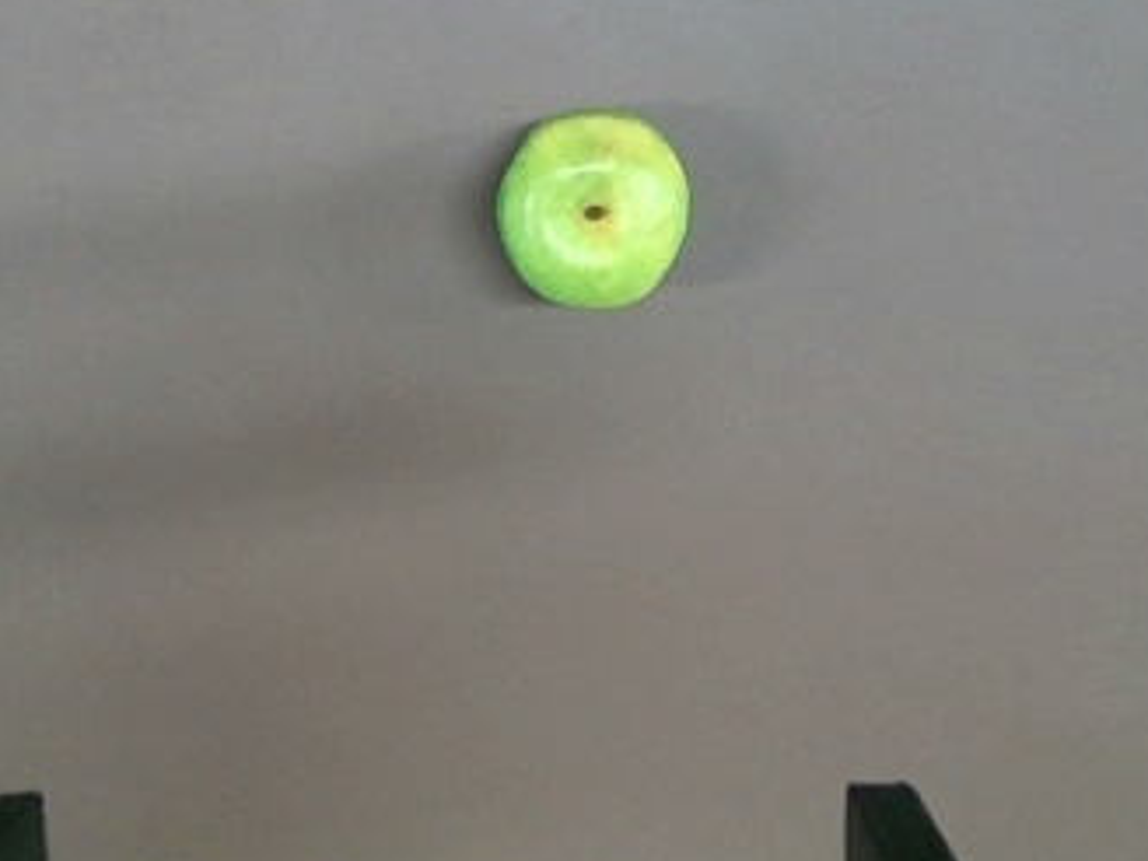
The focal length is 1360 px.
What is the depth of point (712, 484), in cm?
61.3
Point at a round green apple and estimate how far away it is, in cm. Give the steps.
Pixel: (593, 194)
Edge pixels: (593, 113), (593, 306)
Span in the image = 306 - 113 = 193 px
Actual span ~ 7.4 cm
Depth = focal length * actual span / span in the image = 1360 * 7.4 / 193 = 52.1 cm
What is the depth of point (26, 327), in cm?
59.9
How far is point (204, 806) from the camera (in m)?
0.657
